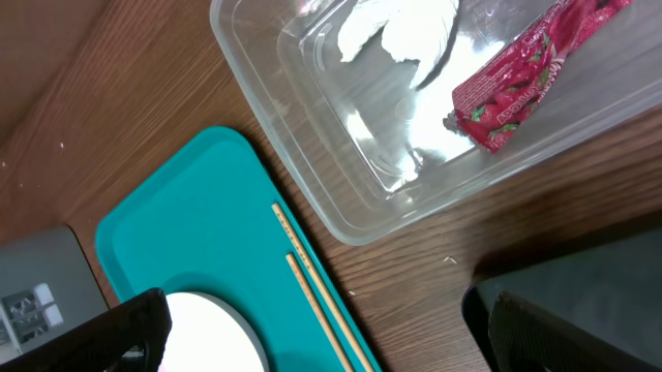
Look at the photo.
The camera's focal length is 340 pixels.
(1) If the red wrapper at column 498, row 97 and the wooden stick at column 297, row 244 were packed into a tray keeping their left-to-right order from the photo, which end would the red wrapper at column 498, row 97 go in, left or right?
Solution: right
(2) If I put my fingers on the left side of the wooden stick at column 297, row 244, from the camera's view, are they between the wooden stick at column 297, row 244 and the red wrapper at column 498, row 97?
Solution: no
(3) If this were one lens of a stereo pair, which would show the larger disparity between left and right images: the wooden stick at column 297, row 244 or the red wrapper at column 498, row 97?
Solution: the red wrapper
